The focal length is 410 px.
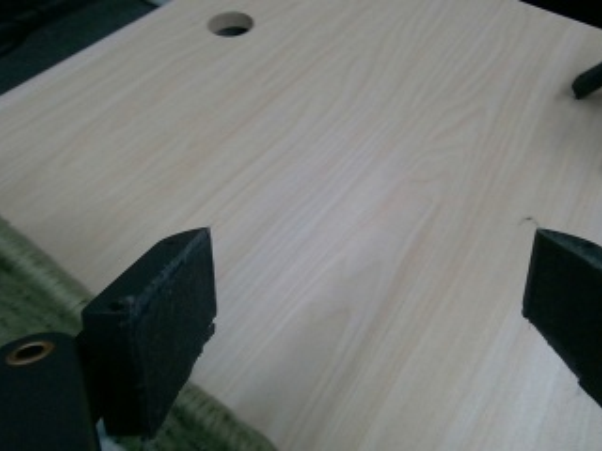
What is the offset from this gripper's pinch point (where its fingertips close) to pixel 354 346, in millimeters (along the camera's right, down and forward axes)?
(14, 68, 139)

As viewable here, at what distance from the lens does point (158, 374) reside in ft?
0.242

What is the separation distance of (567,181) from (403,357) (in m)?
0.209

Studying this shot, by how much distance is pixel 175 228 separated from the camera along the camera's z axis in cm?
30.2

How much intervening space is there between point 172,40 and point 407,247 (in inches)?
12.83

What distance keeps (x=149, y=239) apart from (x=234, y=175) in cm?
7.9

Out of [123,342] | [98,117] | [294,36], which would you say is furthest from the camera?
[294,36]

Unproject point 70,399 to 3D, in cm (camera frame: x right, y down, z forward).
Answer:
(-3.0, 2.3, 5.5)

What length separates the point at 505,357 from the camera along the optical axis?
24.4 centimetres

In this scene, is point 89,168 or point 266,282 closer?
point 266,282

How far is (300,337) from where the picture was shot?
25.5 cm

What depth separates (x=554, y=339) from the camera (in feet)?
0.273

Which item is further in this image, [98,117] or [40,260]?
[98,117]

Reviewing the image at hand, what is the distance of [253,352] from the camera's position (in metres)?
0.251

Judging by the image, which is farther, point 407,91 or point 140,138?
point 407,91

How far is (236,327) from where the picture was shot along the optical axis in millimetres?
260

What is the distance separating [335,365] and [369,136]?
0.644ft

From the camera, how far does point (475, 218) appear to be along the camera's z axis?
300mm

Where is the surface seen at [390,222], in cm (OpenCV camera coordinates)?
(6.7, -0.2, 30.0)

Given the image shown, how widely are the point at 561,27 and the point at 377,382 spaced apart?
45.9 cm

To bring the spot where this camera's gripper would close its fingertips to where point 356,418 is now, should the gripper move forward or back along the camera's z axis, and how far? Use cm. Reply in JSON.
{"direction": "forward", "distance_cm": 11.6}

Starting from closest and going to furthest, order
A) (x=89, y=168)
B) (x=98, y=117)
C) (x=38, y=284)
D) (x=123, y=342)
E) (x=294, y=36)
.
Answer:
(x=123, y=342) < (x=38, y=284) < (x=89, y=168) < (x=98, y=117) < (x=294, y=36)

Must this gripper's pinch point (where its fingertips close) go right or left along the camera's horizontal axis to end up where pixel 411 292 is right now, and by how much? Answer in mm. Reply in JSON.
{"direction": "right", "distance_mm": 55}

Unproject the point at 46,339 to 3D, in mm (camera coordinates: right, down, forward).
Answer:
(-40, 18, 68)

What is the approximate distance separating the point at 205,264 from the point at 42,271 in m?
0.089

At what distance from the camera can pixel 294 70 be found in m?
0.401

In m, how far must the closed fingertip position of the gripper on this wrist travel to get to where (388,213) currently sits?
0.199
